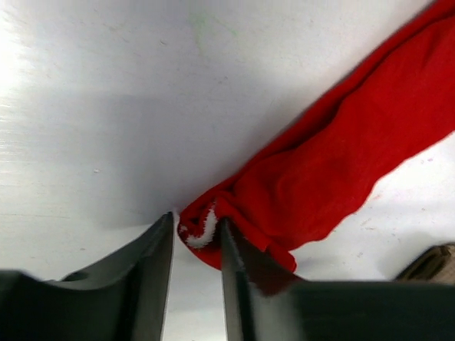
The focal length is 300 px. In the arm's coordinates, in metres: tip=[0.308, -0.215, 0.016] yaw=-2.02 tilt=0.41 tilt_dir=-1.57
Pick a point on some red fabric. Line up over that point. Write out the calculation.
Red fabric: at (315, 174)
Spot straight below the gripper: (195, 219)
Gap right in the picture ≈ 0.064 m
Gap up in the picture ≈ 0.014 m
Picture right, in the arm's axes = (cos(yaw), sin(yaw)) = (cos(-2.02), sin(-2.02)) = (-0.434, -0.901)
Picture up, in the arm's axes = (-sin(yaw), cos(yaw)) = (0.901, -0.434)
Move = gap right · picture right + gap up · picture up = 0.064 · (-0.434, -0.901) + 0.014 · (0.901, -0.434) = (-0.015, -0.064) m
Goal = tip + move = (0.308, -0.215) + (-0.015, -0.064) = (0.293, -0.279) m
Length of the move = √((-0.015)² + (-0.064)²) = 0.066 m
Lined up before moving (within 0.02 m)? 0.066 ≥ 0.02, so no
